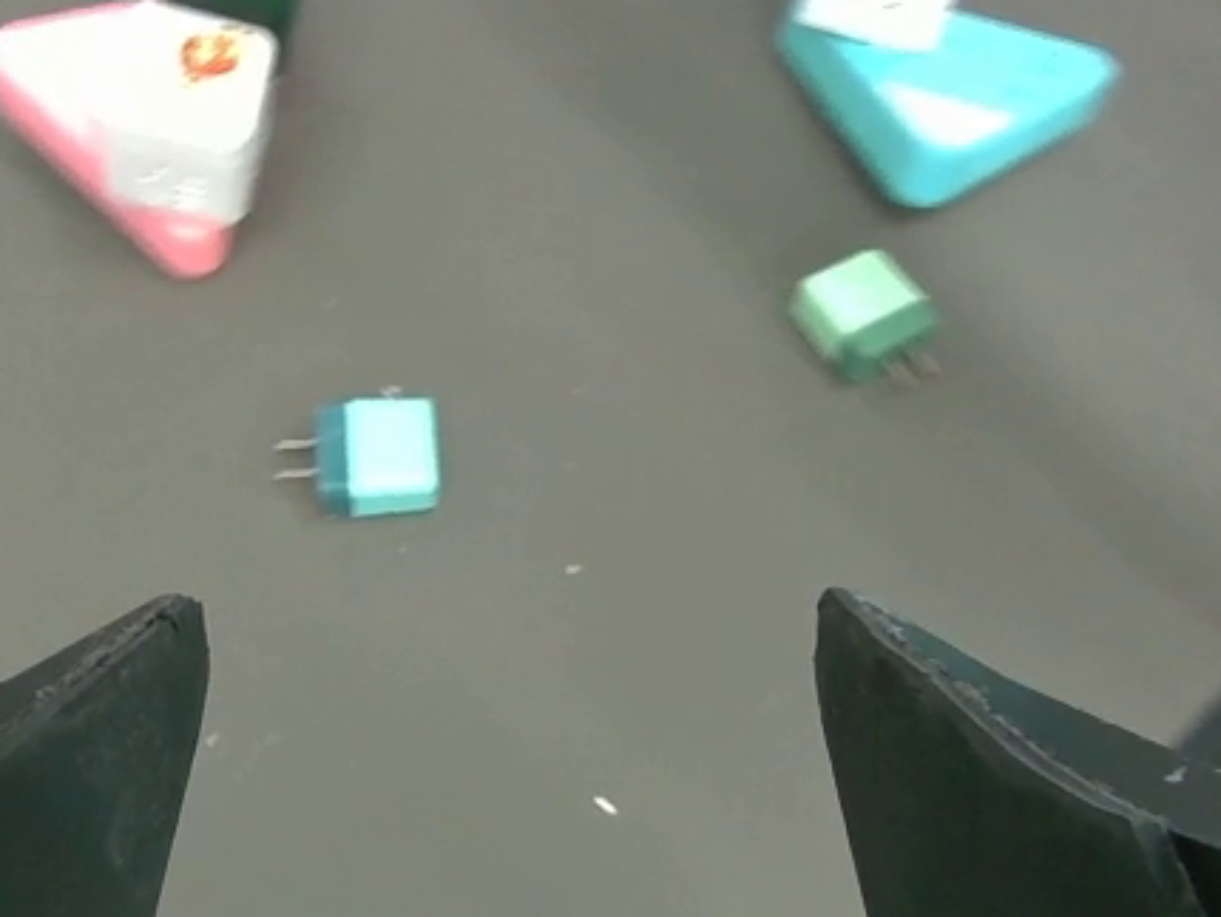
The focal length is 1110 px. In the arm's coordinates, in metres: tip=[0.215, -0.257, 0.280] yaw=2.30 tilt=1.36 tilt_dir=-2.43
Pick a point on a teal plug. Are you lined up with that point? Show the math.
Teal plug: at (376, 447)
Where the gripper would land if it went straight down: (477, 893)
Offset right in the picture ~ -0.040 m
Offset up in the picture ~ 0.156 m
Picture right, in the arm's axes = (cos(yaw), sin(yaw)) = (cos(2.30), sin(2.30)) = (-0.666, 0.746)
Picture up, in the arm's axes = (-sin(yaw), cos(yaw)) = (-0.746, -0.666)
Move = offset right * picture right + offset up * picture up = -0.040 * (-0.666, 0.746) + 0.156 * (-0.746, -0.666) = (-0.090, -0.134) m
Goal = tip + move = (0.215, -0.257) + (-0.090, -0.134) = (0.125, -0.391) m
Distance to move = sqrt((-0.090)**2 + (-0.134)**2) = 0.161 m
Lined up (within 0.02 m)? 0.161 >= 0.02, so no
